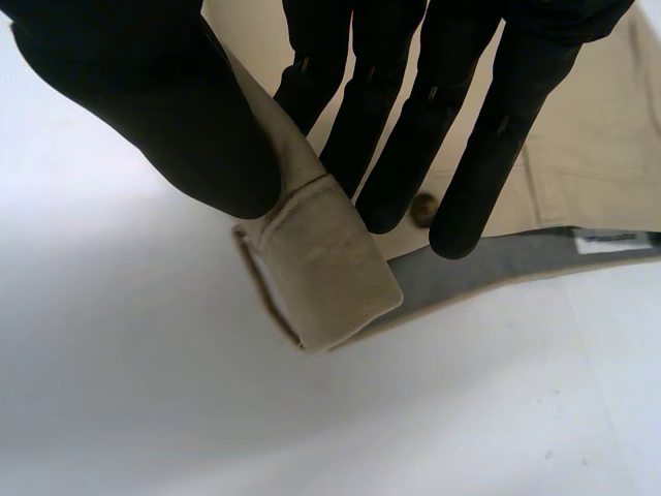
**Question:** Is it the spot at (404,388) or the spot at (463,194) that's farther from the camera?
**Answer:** The spot at (404,388).

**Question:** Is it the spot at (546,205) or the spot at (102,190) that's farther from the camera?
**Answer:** The spot at (546,205).

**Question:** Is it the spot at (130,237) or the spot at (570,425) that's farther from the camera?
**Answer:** The spot at (570,425).

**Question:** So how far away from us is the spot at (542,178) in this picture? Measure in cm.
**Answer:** Approx. 27.0 cm.

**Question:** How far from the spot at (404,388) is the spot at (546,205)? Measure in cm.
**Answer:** Approx. 15.8 cm.

